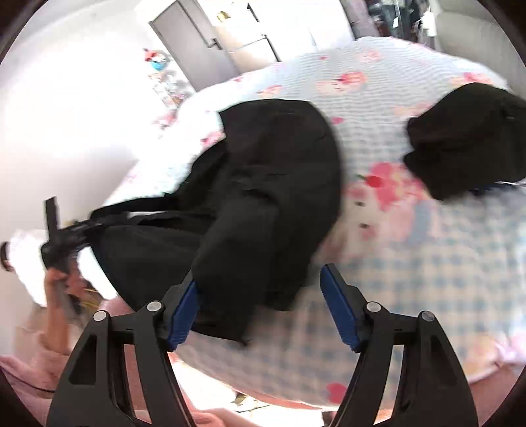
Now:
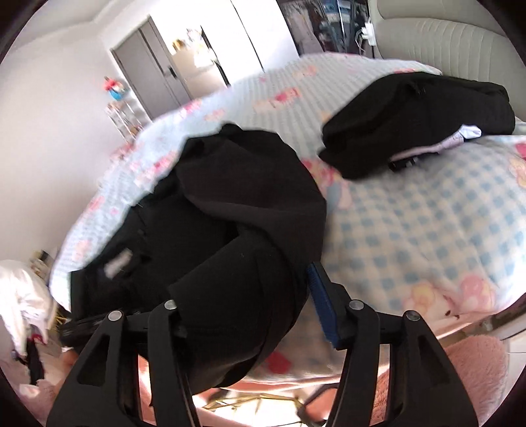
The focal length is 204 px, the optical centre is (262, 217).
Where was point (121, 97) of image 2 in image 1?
[163, 68]
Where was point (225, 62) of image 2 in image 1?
[274, 37]
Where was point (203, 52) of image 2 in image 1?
[251, 24]
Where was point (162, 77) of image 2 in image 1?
[205, 48]
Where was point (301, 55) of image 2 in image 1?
[357, 36]
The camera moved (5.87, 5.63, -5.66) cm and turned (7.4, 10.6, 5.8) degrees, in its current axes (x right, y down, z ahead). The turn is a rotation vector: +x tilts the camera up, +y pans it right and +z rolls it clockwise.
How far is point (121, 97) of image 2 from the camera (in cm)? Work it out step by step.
Same point in image 1: (163, 68)
Lens distortion: too large to triangulate
Depth ≈ 208.8 cm
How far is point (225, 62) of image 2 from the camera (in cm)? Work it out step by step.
Same point in image 1: (274, 37)
Lens distortion: too large to triangulate
Depth ≈ 160.5 cm
